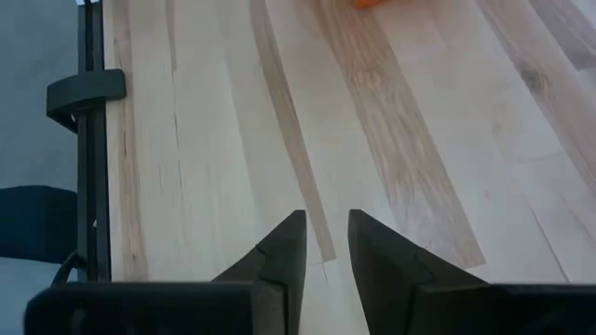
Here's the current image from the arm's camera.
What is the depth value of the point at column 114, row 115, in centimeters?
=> 22.9
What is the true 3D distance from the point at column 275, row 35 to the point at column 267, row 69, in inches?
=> 1.4
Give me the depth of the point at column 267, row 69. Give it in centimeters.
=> 24.1
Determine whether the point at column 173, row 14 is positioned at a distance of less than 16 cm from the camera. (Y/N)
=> N.
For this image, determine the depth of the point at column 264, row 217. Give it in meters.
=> 0.201
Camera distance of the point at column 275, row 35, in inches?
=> 9.9
